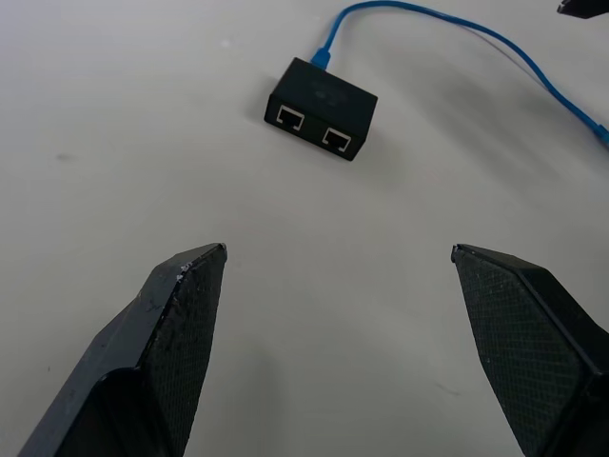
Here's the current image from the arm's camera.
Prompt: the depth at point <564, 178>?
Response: 9.8 in

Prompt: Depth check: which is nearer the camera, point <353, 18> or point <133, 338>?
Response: point <133, 338>

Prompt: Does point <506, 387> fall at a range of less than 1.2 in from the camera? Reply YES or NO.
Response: NO

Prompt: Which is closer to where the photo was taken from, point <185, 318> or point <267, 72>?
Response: point <185, 318>

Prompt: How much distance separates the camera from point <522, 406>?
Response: 2.8 in

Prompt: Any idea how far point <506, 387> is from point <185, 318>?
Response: 2.6 in

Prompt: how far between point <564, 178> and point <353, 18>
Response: 7.2 in

